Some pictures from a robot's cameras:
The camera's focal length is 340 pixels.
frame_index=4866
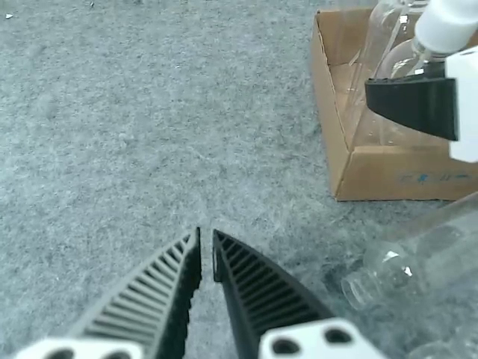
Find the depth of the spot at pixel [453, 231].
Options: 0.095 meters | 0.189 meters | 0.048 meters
0.189 meters
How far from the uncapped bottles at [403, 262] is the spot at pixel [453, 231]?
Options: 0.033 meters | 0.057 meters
0.033 meters
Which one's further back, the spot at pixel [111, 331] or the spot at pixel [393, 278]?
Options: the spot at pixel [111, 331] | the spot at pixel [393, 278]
the spot at pixel [393, 278]
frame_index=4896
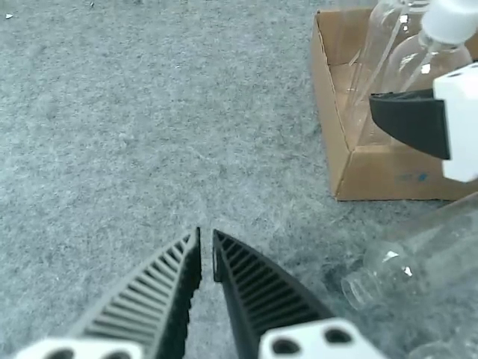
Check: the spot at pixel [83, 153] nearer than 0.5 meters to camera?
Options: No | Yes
Yes
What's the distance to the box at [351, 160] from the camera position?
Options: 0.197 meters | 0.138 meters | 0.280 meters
0.197 meters
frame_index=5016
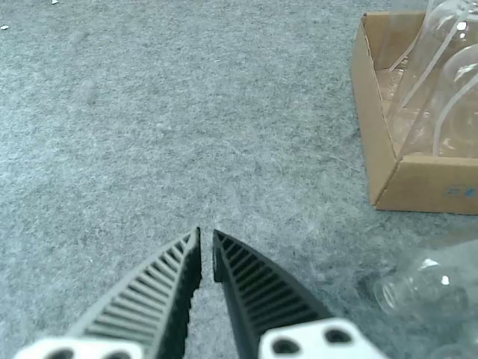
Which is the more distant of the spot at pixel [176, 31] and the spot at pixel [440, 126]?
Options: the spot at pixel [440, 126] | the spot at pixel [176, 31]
the spot at pixel [176, 31]
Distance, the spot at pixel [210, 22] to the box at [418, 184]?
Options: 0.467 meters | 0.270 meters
0.270 meters
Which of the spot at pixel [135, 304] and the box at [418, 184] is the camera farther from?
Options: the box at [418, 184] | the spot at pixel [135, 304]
the box at [418, 184]
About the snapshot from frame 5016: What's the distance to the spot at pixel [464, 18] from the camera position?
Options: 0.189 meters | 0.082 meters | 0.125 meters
0.189 meters
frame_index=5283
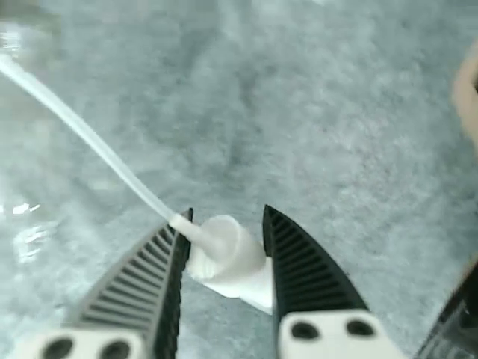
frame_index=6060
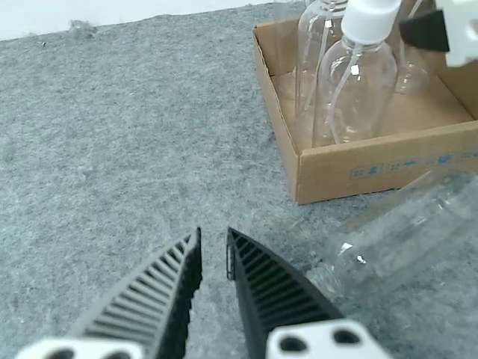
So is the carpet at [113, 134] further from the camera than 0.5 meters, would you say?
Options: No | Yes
No
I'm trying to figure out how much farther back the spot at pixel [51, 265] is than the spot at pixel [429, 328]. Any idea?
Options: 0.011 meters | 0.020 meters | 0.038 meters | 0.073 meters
0.073 meters
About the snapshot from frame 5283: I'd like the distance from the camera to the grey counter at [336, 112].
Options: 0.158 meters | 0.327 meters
0.158 meters
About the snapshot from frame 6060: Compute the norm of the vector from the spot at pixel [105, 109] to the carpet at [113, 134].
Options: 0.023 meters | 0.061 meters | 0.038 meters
0.038 meters
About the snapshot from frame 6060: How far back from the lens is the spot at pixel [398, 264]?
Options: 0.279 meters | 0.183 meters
0.183 meters
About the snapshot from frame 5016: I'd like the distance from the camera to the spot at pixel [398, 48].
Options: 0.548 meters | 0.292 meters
0.292 meters
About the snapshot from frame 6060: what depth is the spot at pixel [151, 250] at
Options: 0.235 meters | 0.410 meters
0.235 meters
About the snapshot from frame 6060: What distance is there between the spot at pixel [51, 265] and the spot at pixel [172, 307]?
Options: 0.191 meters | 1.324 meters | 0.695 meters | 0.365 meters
0.191 meters
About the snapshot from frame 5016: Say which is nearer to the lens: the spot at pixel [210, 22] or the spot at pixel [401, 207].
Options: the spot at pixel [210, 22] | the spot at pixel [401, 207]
the spot at pixel [401, 207]
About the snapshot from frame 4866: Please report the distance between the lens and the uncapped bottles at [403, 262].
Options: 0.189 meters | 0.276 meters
0.189 meters
